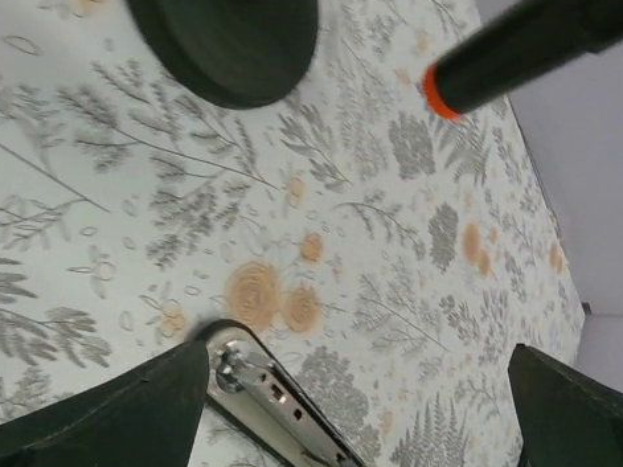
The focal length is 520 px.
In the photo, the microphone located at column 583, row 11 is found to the right of the gripper.
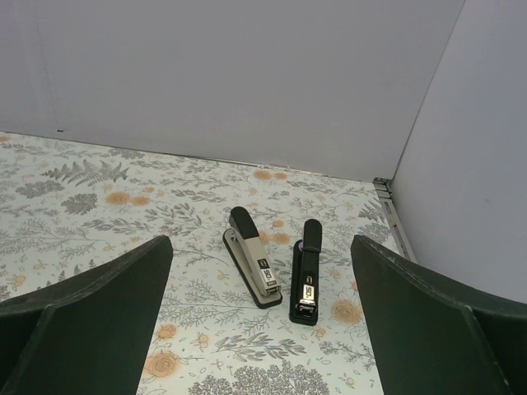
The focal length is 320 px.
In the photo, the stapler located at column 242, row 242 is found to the left of the gripper.
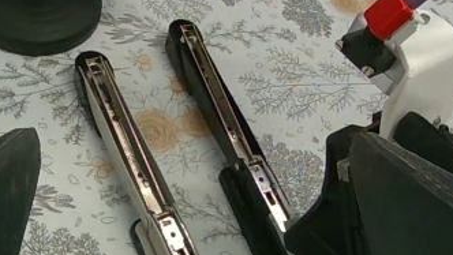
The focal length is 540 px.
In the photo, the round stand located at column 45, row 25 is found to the left of the gripper.
